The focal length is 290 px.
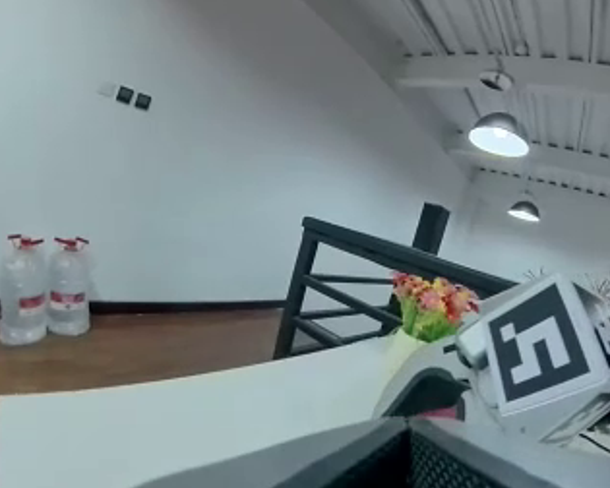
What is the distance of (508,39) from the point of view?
2646mm

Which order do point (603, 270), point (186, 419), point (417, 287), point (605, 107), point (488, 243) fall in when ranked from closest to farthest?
point (186, 419)
point (417, 287)
point (605, 107)
point (603, 270)
point (488, 243)

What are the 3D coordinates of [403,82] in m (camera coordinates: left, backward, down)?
(-1.383, -4.134, -2.586)

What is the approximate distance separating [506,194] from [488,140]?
13.430ft

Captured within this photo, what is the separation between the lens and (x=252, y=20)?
2.804 metres

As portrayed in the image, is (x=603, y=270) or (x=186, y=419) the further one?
(x=603, y=270)

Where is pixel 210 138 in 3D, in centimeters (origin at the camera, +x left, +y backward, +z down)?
(99.1, -304.5, -105.8)

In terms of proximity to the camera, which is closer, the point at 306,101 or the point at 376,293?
the point at 306,101

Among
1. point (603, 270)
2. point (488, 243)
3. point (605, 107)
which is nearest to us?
point (605, 107)

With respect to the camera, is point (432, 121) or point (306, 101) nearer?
point (306, 101)

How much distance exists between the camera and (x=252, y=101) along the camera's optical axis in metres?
3.167

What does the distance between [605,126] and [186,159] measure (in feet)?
19.118

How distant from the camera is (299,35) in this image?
3152mm

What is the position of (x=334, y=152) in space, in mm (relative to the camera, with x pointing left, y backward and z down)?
(-362, -4062, -1287)

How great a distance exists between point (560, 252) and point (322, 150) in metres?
5.603

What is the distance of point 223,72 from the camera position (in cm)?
287.8

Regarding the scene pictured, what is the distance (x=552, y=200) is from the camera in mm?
5052

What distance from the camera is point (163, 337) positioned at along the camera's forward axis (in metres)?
2.833

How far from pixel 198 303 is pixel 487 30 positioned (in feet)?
15.698

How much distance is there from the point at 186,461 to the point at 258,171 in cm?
338.3

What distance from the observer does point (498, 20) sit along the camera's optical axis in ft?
8.085

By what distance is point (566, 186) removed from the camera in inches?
191.05

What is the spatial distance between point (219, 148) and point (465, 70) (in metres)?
3.306
